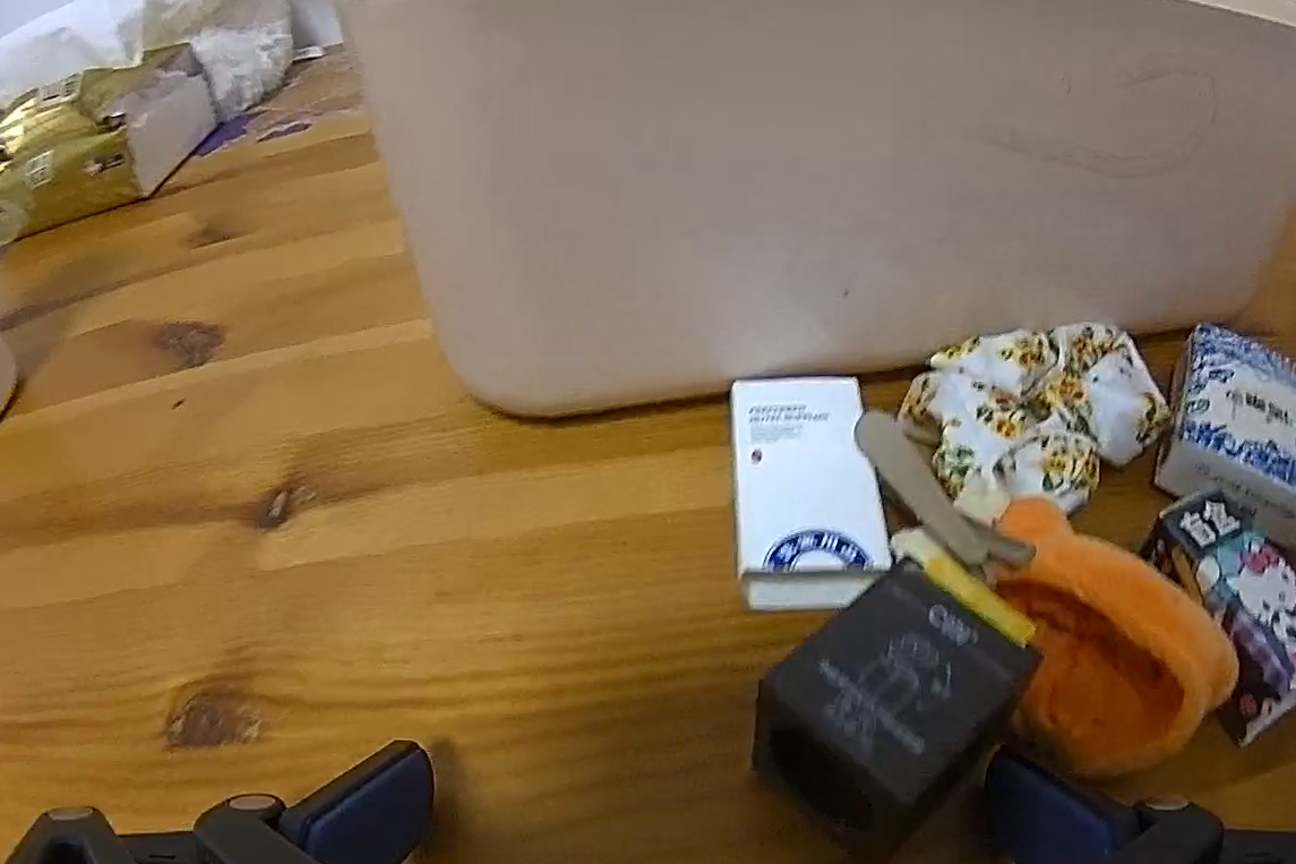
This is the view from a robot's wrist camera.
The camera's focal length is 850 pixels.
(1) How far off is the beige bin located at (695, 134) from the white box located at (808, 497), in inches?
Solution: 3.2 inches
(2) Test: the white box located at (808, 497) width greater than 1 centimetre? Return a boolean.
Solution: true
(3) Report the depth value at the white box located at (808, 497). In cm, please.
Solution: 18.3 centimetres
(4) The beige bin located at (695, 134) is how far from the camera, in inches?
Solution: 6.1 inches
